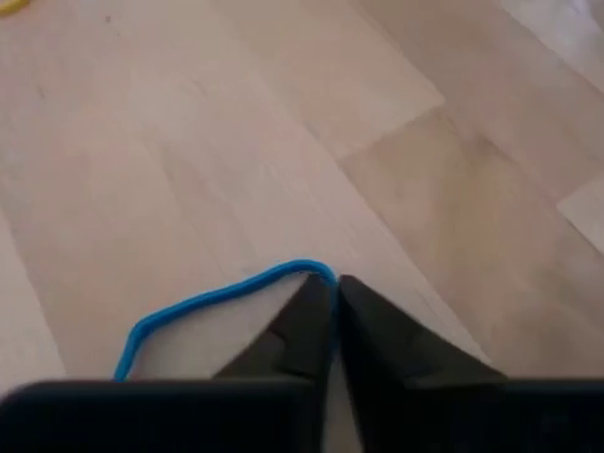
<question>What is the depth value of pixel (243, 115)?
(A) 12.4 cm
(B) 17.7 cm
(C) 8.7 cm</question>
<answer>A</answer>
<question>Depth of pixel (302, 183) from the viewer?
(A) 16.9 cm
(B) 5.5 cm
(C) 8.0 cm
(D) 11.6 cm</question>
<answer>D</answer>
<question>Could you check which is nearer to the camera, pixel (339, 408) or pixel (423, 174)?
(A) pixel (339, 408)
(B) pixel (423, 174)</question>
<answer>A</answer>
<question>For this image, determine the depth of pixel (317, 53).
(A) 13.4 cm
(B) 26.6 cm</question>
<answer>A</answer>
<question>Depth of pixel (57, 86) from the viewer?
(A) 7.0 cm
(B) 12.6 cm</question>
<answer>B</answer>
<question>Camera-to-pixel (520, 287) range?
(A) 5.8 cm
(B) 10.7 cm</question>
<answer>B</answer>
